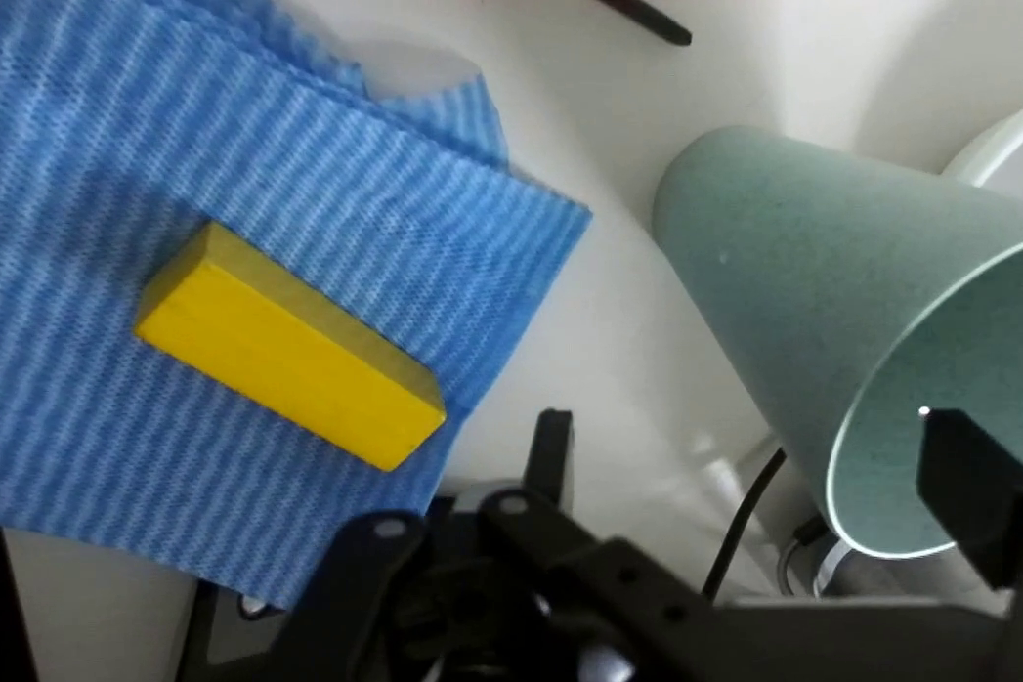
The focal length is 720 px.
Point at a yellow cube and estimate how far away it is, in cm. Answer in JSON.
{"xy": [289, 358], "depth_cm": 19.4}
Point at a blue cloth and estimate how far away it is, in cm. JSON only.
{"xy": [93, 421], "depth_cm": 20.7}
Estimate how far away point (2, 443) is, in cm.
19.9
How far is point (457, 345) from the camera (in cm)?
24.1
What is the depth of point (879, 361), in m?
0.14
